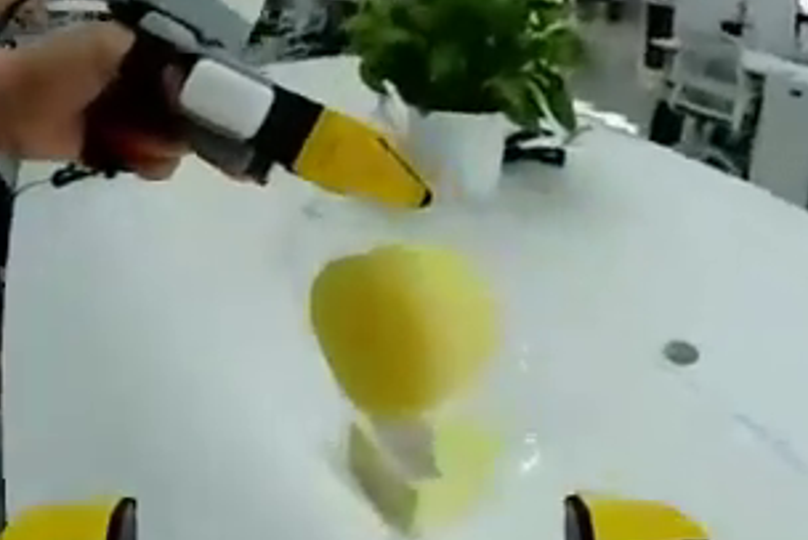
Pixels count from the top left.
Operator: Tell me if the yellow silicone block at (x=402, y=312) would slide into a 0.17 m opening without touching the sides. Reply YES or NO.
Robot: YES.
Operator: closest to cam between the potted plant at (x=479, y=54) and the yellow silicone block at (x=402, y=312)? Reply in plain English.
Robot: Measured from the camera, the closer of the potted plant at (x=479, y=54) and the yellow silicone block at (x=402, y=312) is the yellow silicone block.
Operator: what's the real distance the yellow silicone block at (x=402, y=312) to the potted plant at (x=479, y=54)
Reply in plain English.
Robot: Straight-line distance, the yellow silicone block at (x=402, y=312) to the potted plant at (x=479, y=54): 571 mm.
